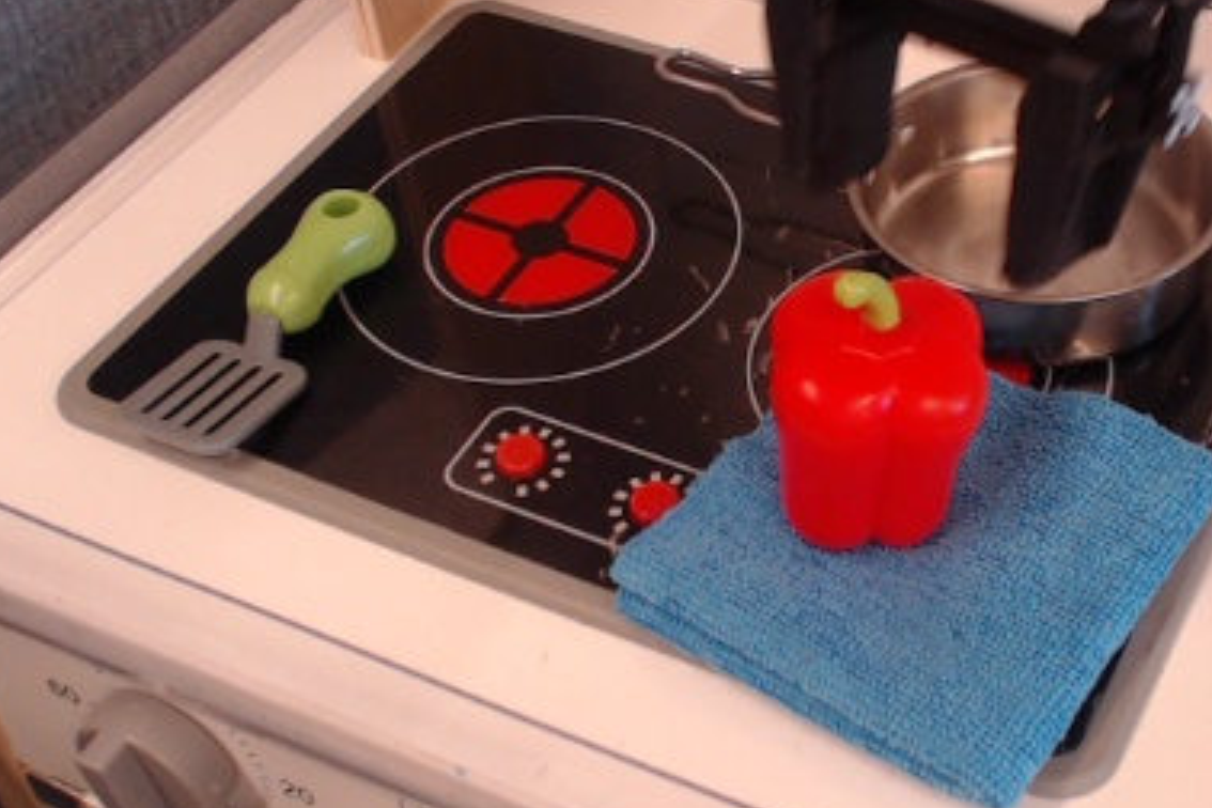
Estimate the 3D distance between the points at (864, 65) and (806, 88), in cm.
1.7
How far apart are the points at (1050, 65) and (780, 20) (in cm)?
6.5
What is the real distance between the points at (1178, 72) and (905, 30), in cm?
5.9
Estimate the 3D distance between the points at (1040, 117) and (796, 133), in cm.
6.4
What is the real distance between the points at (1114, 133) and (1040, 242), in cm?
2.5
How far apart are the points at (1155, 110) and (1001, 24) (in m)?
0.036
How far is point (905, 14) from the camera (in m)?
0.378
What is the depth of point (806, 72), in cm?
38.9
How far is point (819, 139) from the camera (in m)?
0.400
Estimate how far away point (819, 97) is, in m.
0.394
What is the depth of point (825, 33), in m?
0.387
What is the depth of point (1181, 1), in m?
0.337
